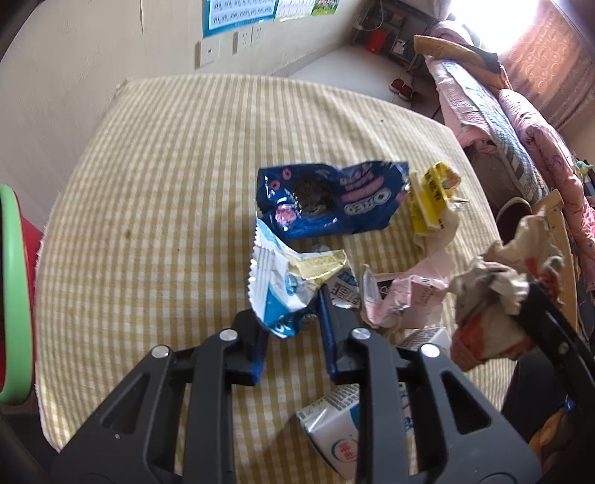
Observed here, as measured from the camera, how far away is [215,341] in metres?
0.07

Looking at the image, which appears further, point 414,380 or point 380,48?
point 380,48

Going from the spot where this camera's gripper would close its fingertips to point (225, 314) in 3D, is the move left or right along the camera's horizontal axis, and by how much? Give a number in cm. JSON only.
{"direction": "left", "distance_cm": 4.4}

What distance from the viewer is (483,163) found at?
0.40 m

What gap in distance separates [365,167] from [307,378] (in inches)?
6.10

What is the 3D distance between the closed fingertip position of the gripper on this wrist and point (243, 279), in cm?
3.8

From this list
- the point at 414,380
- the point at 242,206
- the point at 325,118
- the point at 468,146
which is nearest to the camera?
the point at 414,380

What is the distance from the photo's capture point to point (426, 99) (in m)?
1.17

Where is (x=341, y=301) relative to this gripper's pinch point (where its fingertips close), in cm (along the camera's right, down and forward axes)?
(3.0, 0.9, 1.1)

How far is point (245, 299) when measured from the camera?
0.463 feet

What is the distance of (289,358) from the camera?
13.1 cm

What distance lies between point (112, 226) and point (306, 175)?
159 mm

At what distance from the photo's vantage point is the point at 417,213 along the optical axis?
17.3cm

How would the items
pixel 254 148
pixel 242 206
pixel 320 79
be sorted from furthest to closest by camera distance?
pixel 320 79, pixel 254 148, pixel 242 206

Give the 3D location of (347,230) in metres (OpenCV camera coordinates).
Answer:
(0.038, -0.003, 0.168)

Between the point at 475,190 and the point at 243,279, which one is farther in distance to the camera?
the point at 475,190

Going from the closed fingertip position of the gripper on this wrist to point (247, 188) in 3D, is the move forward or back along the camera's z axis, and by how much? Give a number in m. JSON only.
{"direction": "forward", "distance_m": 0.046}

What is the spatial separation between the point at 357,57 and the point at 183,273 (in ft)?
6.95

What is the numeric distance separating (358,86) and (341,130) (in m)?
1.30

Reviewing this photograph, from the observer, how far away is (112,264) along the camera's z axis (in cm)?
12.7

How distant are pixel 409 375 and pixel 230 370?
62 millimetres

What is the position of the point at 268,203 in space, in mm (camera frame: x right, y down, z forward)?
(-18, -20, 152)

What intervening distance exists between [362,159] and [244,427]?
0.822ft

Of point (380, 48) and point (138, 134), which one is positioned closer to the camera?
point (138, 134)

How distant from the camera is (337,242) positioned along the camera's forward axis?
173mm

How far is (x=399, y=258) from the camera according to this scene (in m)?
0.18

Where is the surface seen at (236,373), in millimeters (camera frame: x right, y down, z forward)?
(-20, 46, 64)
